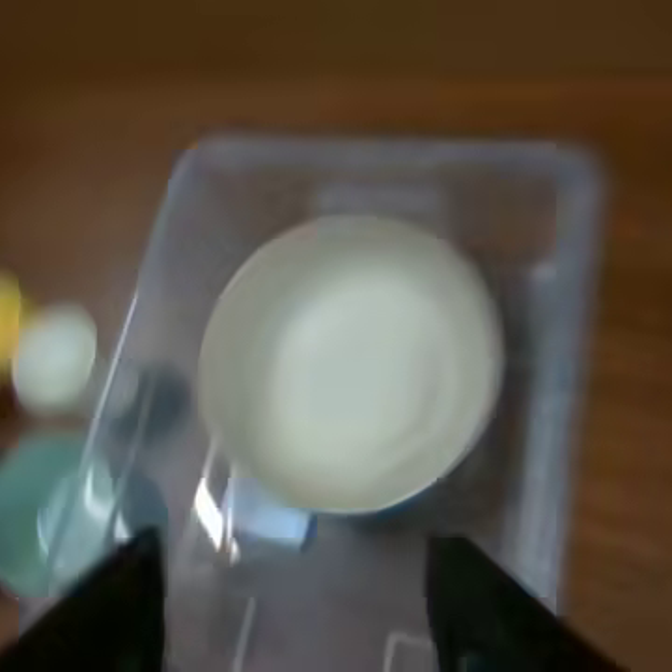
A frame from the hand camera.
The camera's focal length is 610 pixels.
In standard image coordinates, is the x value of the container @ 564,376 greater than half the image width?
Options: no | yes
yes
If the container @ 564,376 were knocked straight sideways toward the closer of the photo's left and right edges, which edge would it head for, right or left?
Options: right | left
right
